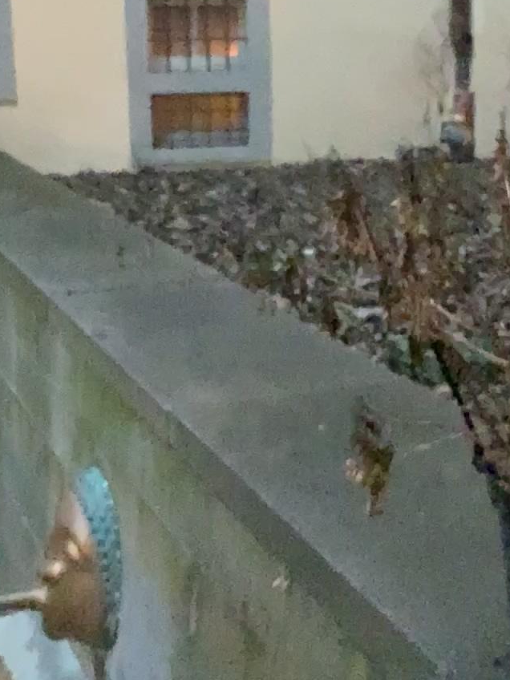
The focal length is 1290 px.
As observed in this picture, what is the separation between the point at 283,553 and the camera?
1826mm

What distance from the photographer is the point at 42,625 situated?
298 centimetres

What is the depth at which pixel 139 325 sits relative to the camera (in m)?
2.83

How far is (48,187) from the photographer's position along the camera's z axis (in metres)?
4.62

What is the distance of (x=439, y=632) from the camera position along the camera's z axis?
4.87ft

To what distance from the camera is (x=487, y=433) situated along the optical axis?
136 centimetres

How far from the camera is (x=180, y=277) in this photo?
10.7 ft

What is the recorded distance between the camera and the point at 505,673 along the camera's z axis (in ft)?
4.60

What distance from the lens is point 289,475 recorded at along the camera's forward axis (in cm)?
198
